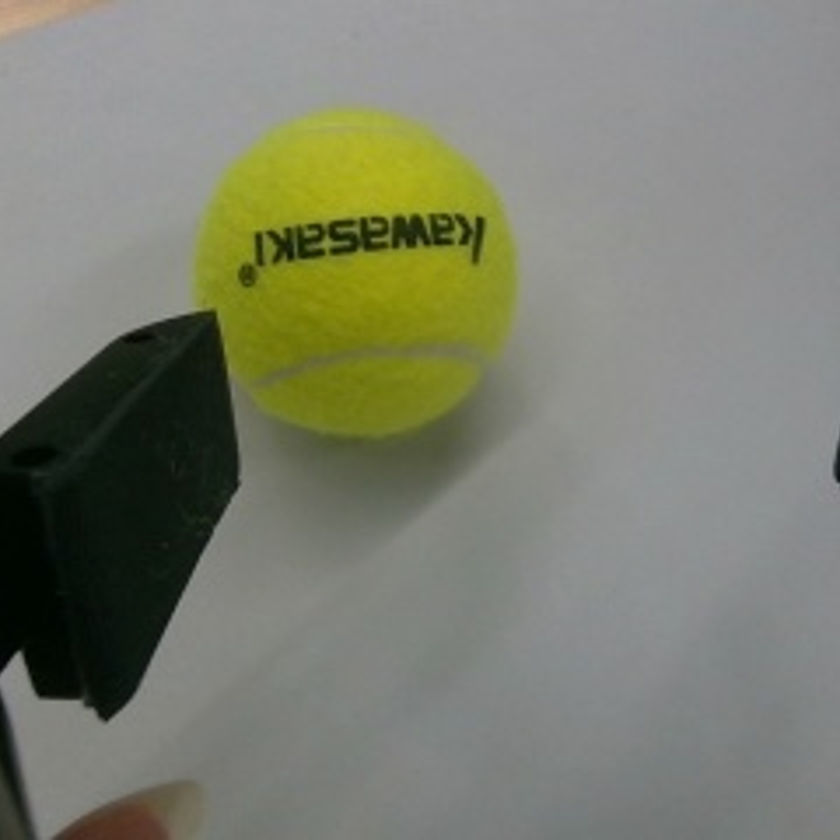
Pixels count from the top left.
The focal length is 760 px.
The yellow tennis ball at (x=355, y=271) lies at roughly 13.1 centimetres from the camera.
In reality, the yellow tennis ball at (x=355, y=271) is 6.1 centimetres wide.
